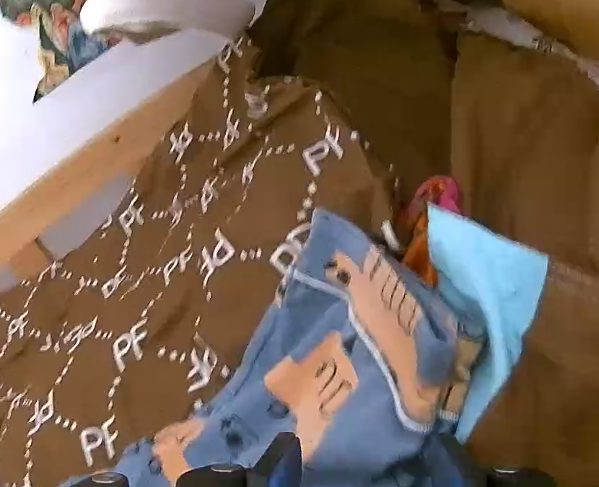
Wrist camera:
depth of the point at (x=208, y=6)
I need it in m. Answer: 0.334
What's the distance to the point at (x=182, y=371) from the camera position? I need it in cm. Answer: 32.5
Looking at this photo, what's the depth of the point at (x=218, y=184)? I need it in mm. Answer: 416
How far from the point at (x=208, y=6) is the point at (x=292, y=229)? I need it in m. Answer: 0.171
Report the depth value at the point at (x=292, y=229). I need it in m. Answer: 0.285
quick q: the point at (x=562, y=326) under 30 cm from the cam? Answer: yes
